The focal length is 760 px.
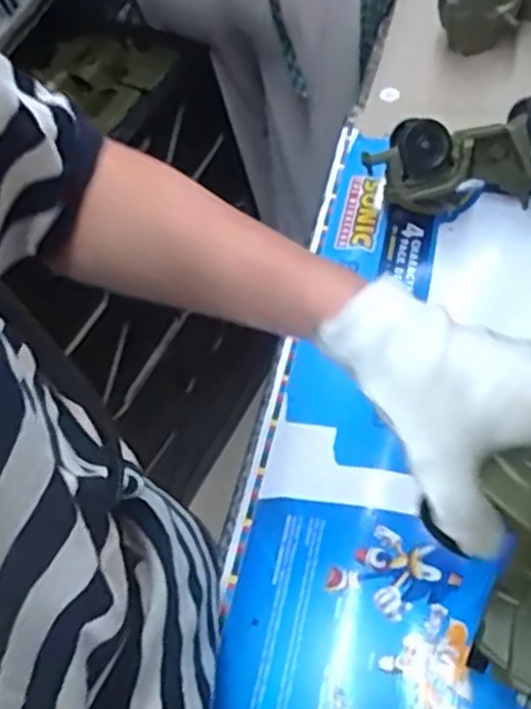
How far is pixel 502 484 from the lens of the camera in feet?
1.166

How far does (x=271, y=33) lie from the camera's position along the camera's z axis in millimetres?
826

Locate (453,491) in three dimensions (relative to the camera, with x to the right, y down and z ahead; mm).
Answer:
(88, 63, 347)

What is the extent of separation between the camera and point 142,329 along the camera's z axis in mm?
1070

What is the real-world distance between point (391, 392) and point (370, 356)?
0.064 feet

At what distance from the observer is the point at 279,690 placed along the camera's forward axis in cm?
50.5

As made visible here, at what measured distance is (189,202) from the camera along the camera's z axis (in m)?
0.403

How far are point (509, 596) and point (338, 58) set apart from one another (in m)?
0.652

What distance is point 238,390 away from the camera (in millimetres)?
1325

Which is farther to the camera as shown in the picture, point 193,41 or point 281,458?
point 193,41

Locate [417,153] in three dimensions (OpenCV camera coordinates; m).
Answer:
(0.132, -0.173, 0.629)

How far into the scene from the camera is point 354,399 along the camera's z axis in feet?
1.938

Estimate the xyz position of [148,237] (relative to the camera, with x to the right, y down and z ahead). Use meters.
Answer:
(-0.057, -0.061, 0.400)

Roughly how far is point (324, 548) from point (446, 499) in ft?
0.687

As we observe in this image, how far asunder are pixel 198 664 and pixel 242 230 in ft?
0.749

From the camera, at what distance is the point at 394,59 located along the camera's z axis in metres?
0.822

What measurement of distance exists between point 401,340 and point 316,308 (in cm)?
4.5

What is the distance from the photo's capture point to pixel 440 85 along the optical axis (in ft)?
2.618

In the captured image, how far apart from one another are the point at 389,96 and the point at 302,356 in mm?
337
